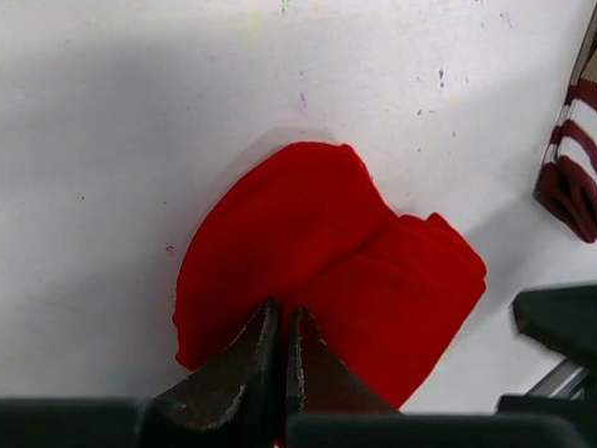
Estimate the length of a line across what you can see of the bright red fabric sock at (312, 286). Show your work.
True span ≈ 8.2 cm
Opposite edges: (208, 217), (432, 366)
Span in the image = √((432 − 208)² + (366 − 217)²) = 269 px
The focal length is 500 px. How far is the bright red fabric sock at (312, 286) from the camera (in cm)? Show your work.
Depth = focal length × true span / span in the image = 500 × 8.2 / 269 = 15.2 cm
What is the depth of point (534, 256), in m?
0.248
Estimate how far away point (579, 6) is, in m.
0.223
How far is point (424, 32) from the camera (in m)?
0.169
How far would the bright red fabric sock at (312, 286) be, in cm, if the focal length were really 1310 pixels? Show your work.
Depth = focal length × true span / span in the image = 1310 × 8.2 / 269 = 39.9 cm
